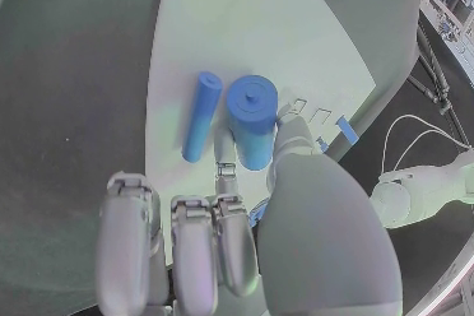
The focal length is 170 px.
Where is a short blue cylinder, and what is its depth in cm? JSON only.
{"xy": [209, 88], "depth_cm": 8.5}
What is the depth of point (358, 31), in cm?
13.8
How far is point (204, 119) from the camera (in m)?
0.096
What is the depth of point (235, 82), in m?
0.105
